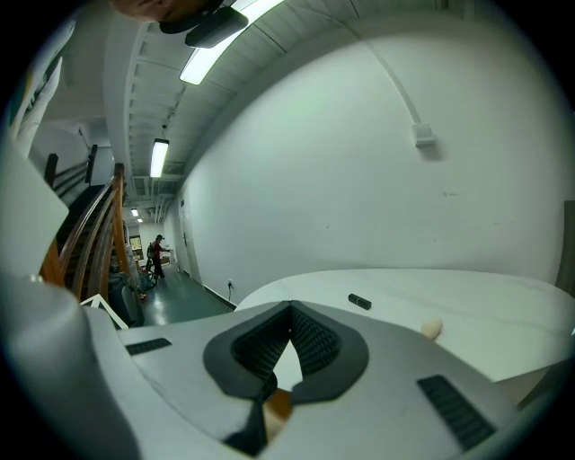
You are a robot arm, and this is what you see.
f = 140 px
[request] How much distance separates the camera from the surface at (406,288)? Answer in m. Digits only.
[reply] 0.358
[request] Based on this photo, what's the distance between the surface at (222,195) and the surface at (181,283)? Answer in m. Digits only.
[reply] 2.775
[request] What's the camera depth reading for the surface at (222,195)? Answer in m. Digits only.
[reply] 1.337
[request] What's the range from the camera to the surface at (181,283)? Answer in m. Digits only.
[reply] 2.618
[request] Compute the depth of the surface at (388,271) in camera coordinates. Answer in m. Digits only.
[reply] 0.510
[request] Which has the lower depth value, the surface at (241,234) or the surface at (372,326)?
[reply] surface at (372,326)
